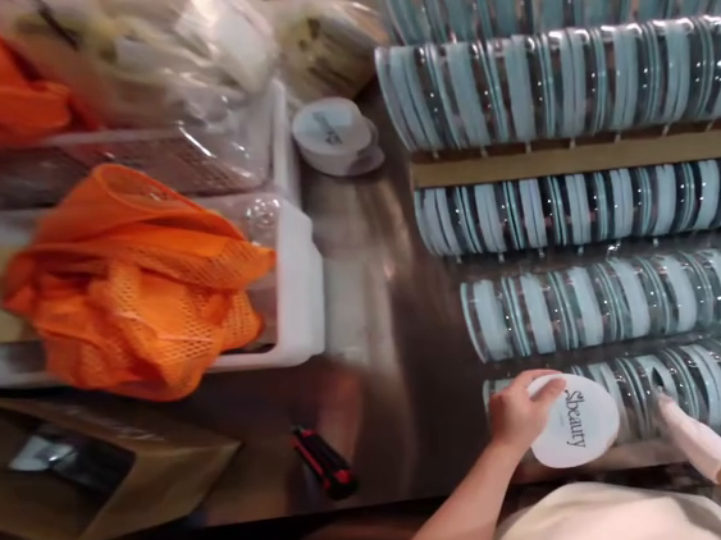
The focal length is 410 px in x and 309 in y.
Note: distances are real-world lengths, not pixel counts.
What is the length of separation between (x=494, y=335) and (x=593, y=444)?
0.233 metres

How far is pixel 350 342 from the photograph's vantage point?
0.790 meters

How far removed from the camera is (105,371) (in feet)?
1.972

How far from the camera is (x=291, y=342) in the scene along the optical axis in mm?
612

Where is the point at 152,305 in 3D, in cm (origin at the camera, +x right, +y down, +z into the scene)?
(-21.9, 6.6, 63.5)

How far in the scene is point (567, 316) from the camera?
501mm

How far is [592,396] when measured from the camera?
417mm

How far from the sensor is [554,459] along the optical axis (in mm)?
410

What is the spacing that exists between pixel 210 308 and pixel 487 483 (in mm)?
471

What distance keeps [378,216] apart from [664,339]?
759 millimetres

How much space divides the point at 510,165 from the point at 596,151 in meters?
0.127

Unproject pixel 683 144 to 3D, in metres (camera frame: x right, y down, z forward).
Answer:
(0.436, -0.261, 0.529)

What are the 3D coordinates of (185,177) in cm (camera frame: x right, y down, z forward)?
(-19.4, -14.3, 73.9)

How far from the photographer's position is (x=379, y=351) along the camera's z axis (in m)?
0.862

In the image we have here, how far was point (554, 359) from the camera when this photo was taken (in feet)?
2.020

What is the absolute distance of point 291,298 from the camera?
0.636 metres
